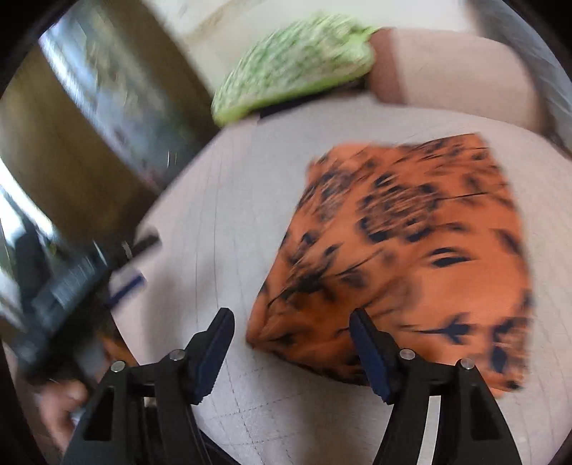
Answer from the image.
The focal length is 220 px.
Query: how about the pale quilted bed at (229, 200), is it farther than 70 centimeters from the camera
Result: No
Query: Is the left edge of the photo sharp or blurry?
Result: The left edge of the photo is blurry.
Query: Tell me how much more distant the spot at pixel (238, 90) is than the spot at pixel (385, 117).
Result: Approximately 14.3 centimeters.
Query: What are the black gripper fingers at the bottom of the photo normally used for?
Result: They are normally used for grasping and holding objects.
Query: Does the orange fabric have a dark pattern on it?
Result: Yes, the orange fabric has a dark blue floral-looking pattern.
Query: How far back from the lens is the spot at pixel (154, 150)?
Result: The spot at pixel (154, 150) sits about 77.0 centimeters away.
